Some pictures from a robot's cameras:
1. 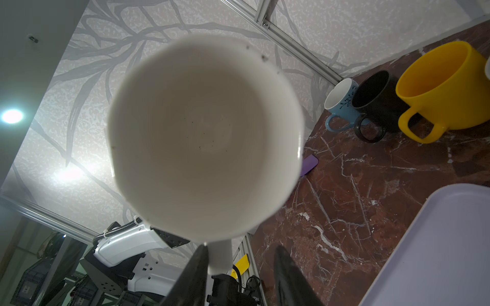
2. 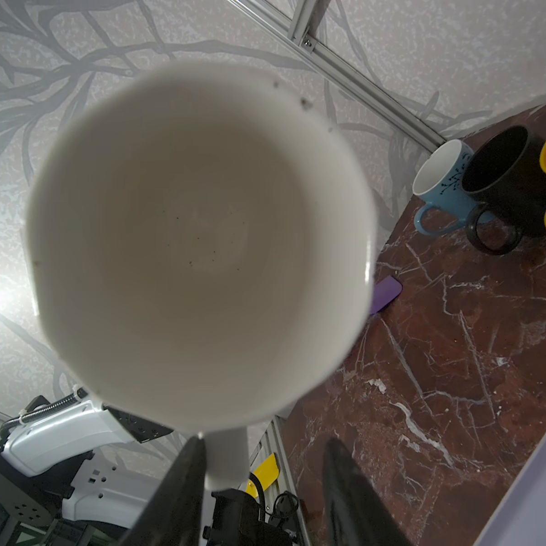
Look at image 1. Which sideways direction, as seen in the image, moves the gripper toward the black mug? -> Right
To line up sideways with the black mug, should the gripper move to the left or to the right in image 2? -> Right
